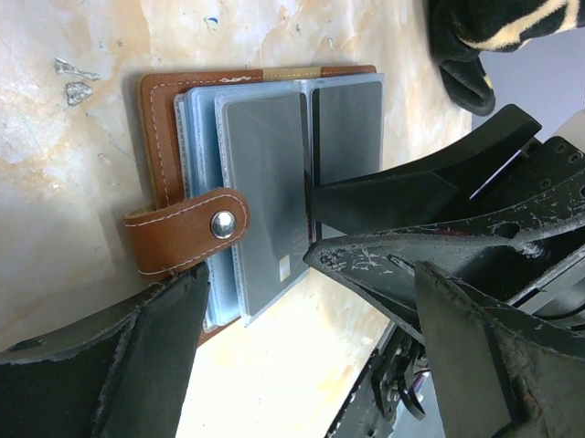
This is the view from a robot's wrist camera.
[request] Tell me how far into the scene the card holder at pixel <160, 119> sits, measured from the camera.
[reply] 5.0 inches
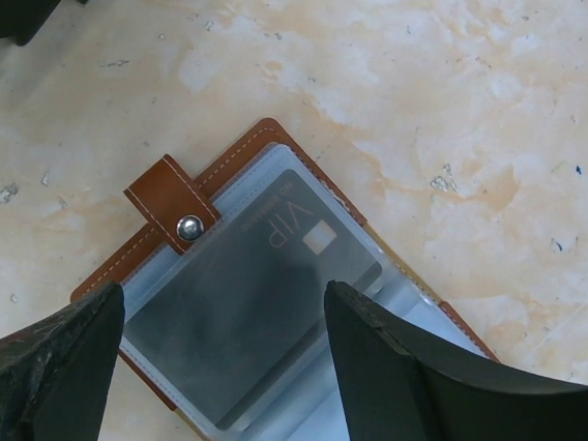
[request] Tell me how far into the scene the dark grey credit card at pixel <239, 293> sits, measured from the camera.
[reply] 6.4 inches
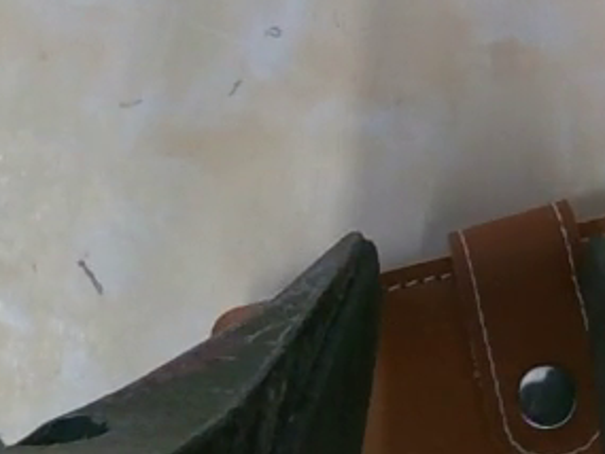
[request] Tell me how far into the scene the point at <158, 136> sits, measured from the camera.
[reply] 6.9 inches
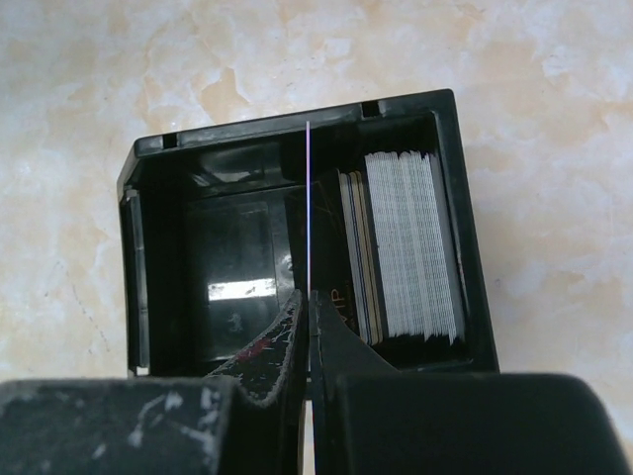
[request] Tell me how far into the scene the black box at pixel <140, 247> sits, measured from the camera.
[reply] 8.8 inches
